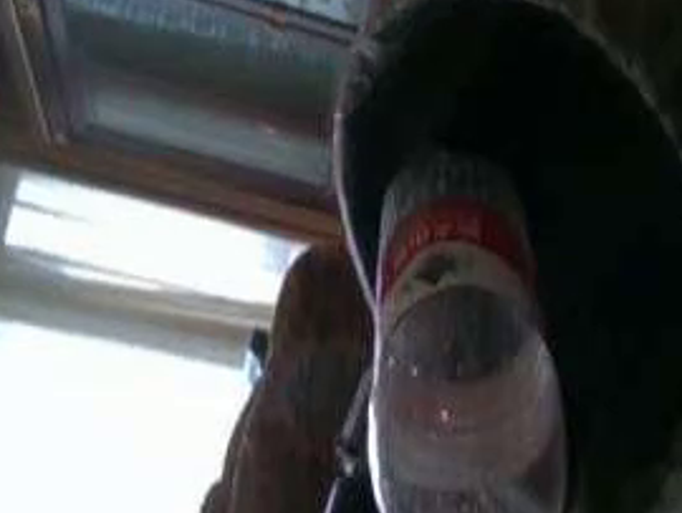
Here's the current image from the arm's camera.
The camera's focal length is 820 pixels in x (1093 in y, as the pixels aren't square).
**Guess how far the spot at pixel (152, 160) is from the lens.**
That's 3.95 m.

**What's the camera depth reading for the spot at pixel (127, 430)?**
4.13 m.

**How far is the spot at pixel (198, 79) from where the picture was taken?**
About 3.43 m from the camera.

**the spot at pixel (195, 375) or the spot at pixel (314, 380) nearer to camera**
The spot at pixel (314, 380) is nearer the lens.

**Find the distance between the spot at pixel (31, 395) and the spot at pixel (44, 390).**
Looks like 0.06 m.

